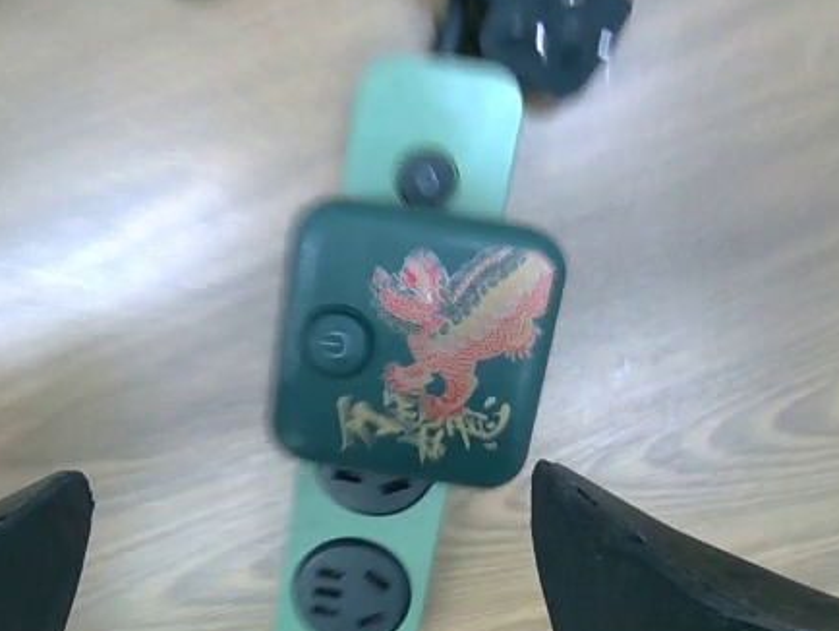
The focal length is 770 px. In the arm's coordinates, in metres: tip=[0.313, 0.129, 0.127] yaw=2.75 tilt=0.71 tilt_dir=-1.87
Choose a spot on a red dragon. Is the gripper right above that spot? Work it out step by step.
Red dragon: pixel (418, 345)
Spot straight below the gripper: (320, 455)
Offset right in the image: about 0.022 m
Offset up in the image: about 0.025 m
Image right, in the arm's axes = (cos(yaw), sin(yaw)) = (cos(2.75), sin(2.75)) = (-0.924, 0.382)
Image up, in the arm's axes = (-sin(yaw), cos(yaw)) = (-0.382, -0.924)
Move = offset right * image right + offset up * image up = 0.022 * (-0.924, 0.382) + 0.025 * (-0.382, -0.924) = (-0.030, -0.015) m
Goal = tip + move = (0.313, 0.129) + (-0.030, -0.015) = (0.283, 0.114) m
Length of the move = sqrt((-0.030)^2 + (-0.015)^2) = 0.034 m
Lined up (within 0.02 m)? 0.034 >= 0.02, so no
